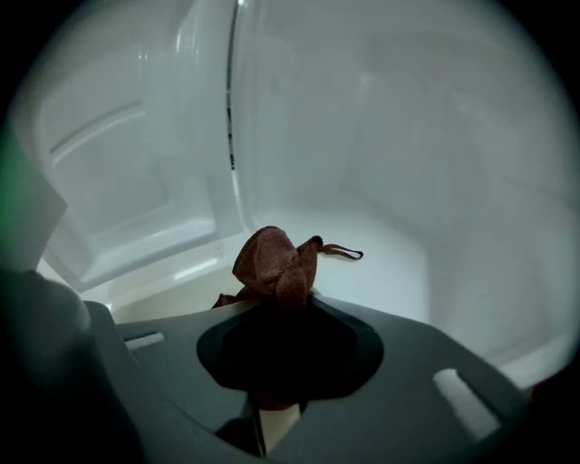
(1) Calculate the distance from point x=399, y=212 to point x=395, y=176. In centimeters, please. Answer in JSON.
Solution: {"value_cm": 5.6}
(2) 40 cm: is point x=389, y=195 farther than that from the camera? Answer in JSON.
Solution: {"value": false}
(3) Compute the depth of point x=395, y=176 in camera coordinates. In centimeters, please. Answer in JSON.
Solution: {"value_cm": 15.8}
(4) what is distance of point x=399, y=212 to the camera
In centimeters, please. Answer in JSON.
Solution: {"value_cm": 17.6}
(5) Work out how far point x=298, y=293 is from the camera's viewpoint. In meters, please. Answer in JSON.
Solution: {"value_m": 0.089}
